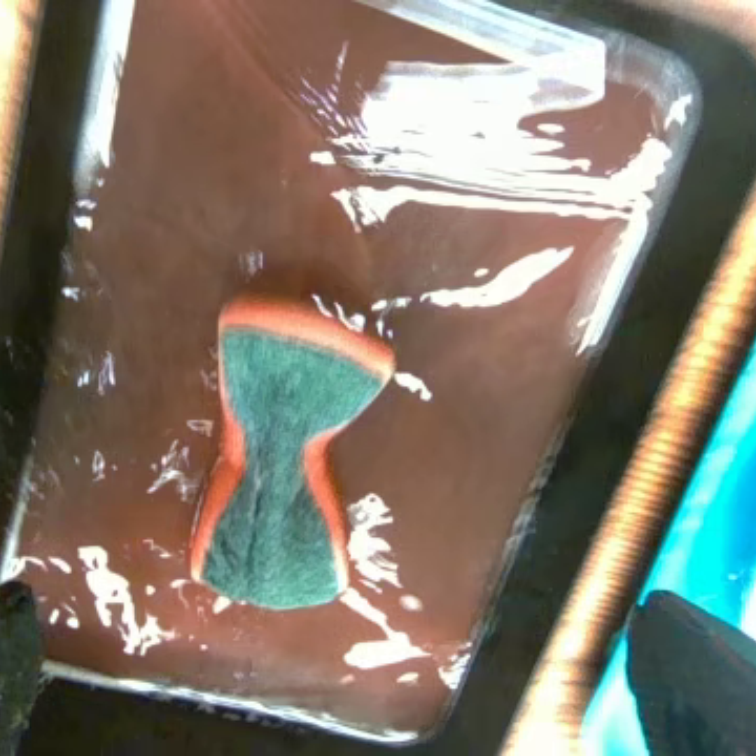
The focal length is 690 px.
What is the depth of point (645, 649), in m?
0.091
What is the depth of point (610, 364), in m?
0.220
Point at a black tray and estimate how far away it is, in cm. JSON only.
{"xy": [89, 721], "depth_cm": 24.3}
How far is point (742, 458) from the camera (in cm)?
23.7
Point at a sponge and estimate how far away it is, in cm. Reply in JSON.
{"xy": [303, 374], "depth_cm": 19.4}
